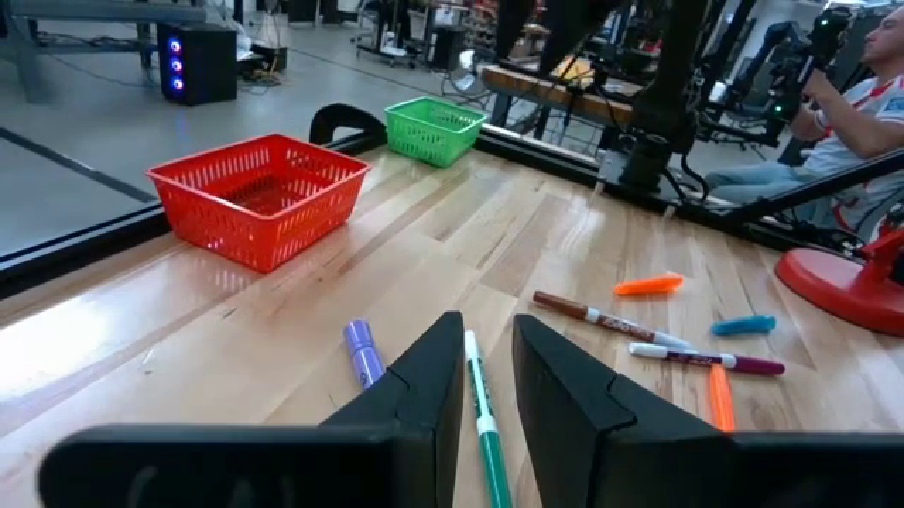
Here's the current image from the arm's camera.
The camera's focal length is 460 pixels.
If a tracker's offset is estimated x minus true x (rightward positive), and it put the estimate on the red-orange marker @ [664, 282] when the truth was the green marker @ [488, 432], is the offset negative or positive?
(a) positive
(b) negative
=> (a)
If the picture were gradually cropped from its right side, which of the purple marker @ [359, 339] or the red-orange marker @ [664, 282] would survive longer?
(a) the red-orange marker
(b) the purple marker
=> (b)
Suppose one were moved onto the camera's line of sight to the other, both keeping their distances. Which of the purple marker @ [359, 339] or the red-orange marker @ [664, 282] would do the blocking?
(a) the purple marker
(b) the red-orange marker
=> (a)
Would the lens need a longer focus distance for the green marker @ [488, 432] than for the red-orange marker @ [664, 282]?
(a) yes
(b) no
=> (b)
